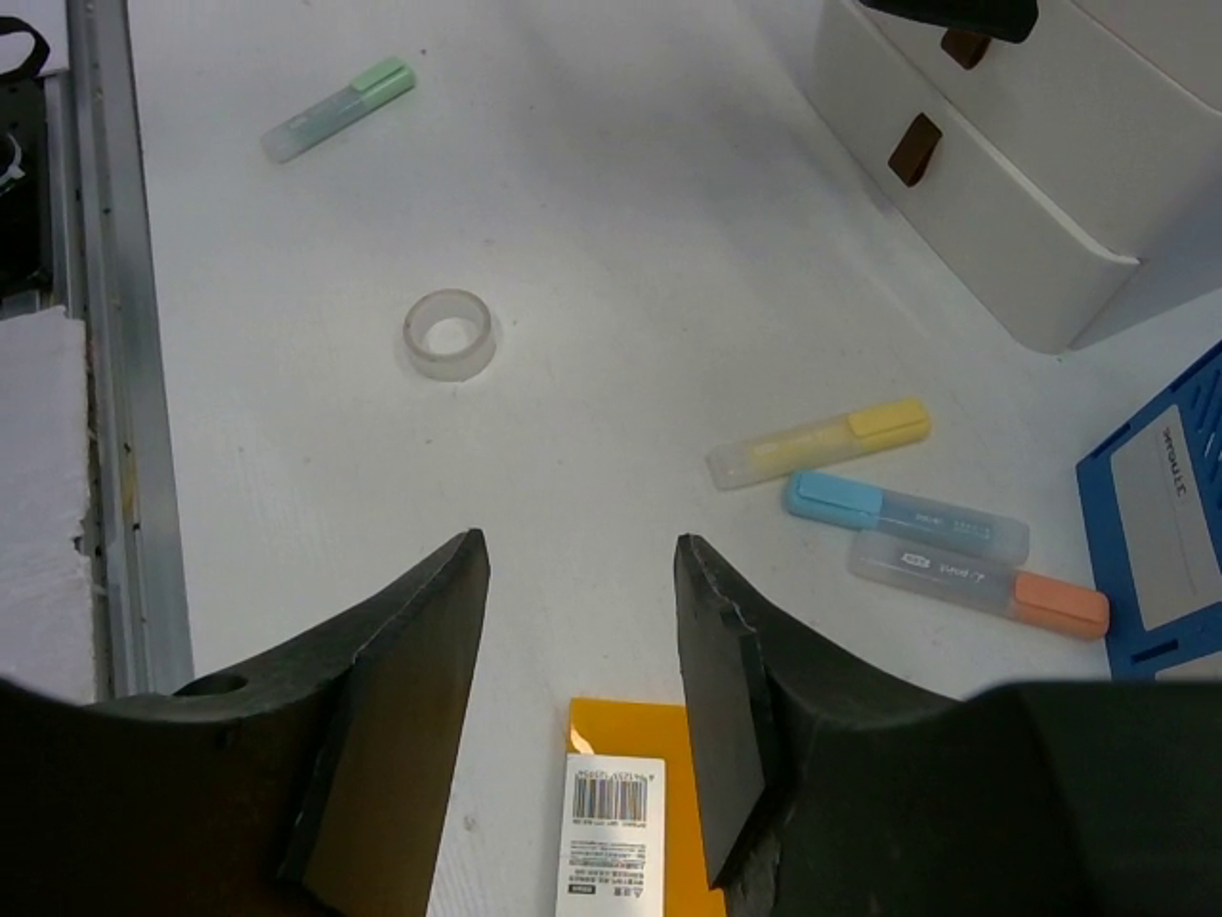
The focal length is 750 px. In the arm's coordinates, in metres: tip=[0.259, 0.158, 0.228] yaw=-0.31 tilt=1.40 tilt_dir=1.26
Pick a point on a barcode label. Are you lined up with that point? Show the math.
Barcode label: pixel (604, 797)
Spot straight below the gripper: (591, 733)
Gap right in the image ~ 0.005 m
Gap up in the image ~ -0.027 m
Image right, in the arm's axes = (cos(yaw), sin(yaw)) = (cos(-0.31), sin(-0.31)) = (0.952, -0.305)
Image up, in the arm's axes = (-sin(yaw), cos(yaw)) = (0.305, 0.952)
Move = gap right * image right + gap up * image up = 0.005 * (0.952, -0.305) + (-0.027) * (0.305, 0.952) = (-0.003, -0.027) m
Target = tip + move = (0.259, 0.158) + (-0.003, -0.027) = (0.256, 0.131) m
Length of the move = sqrt((-0.003)**2 + (-0.027)**2) = 0.027 m
Lined up (within 0.02 m)? 0.027 >= 0.02, so no
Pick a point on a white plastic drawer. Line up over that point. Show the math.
White plastic drawer: pixel (1041, 276)
Spot straight below the gripper: (591, 733)
Gap right in the image ~ 0.236 m
Gap up in the image ~ 0.226 m
Image right, in the arm's axes = (cos(yaw), sin(yaw)) = (cos(-0.31), sin(-0.31)) = (0.952, -0.305)
Image up, in the arm's axes = (-sin(yaw), cos(yaw)) = (0.305, 0.952)
Move = gap right * image right + gap up * image up = 0.236 * (0.952, -0.305) + 0.226 * (0.305, 0.952) = (0.294, 0.143) m
Target = tip + move = (0.259, 0.158) + (0.294, 0.143) = (0.553, 0.301) m
Length of the move = sqrt(0.294**2 + 0.143**2) = 0.327 m
Lined up before the move (within 0.02 m)? 0.327 >= 0.02, so no
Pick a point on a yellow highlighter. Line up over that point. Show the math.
Yellow highlighter: pixel (892, 425)
Spot straight below the gripper: (591, 733)
Gap right in the image ~ 0.153 m
Gap up in the image ~ 0.151 m
Image right, in the arm's axes = (cos(yaw), sin(yaw)) = (cos(-0.31), sin(-0.31)) = (0.952, -0.305)
Image up, in the arm's axes = (-sin(yaw), cos(yaw)) = (0.305, 0.952)
Move = gap right * image right + gap up * image up = 0.153 * (0.952, -0.305) + 0.151 * (0.305, 0.952) = (0.192, 0.097) m
Target = tip + move = (0.259, 0.158) + (0.192, 0.097) = (0.451, 0.255) m
Length of the move = sqrt(0.192**2 + 0.097**2) = 0.215 m
Lined up before the move (within 0.02 m)? 0.215 >= 0.02, so no
